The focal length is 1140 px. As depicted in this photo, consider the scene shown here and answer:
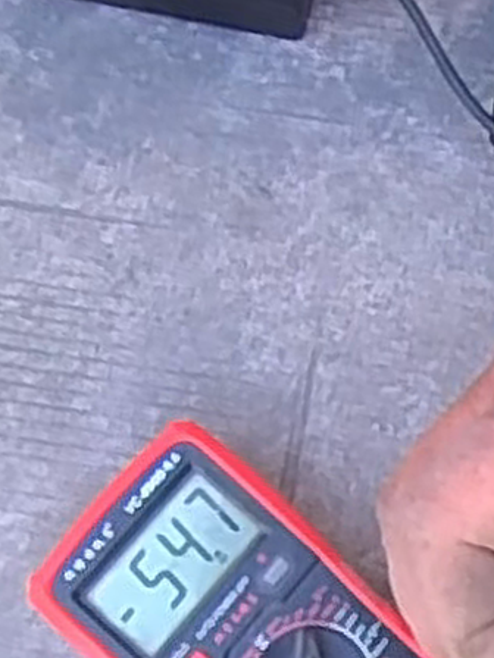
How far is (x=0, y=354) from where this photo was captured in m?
0.51

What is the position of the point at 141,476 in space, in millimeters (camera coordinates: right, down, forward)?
(-39, 56, 439)

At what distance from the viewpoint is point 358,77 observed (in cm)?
54.0

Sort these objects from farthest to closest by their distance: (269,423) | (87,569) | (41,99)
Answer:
(41,99)
(269,423)
(87,569)

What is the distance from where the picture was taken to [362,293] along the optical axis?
509 mm

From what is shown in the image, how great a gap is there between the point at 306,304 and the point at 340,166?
0.07 m

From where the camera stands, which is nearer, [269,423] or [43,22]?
[269,423]

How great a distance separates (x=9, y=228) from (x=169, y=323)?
88mm

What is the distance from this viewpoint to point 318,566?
43.1 cm

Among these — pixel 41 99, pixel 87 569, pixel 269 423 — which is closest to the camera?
pixel 87 569

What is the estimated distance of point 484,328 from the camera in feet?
1.64

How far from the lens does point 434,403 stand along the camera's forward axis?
49.3 centimetres

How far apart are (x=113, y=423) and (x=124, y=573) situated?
3.24 inches

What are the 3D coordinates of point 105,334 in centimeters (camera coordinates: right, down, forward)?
(-6.2, 0.2, 51.1)

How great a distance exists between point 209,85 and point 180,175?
0.05 metres

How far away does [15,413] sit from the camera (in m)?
0.50

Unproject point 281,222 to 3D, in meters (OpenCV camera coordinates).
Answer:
(0.016, -0.049, 0.521)

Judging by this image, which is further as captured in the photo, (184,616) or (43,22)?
(43,22)

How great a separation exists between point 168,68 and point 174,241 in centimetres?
8.9

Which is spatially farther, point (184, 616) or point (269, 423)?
point (269, 423)

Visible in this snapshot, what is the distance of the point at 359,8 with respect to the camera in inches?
21.64

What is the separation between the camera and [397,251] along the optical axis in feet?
1.69

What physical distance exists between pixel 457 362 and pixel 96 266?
0.17 m
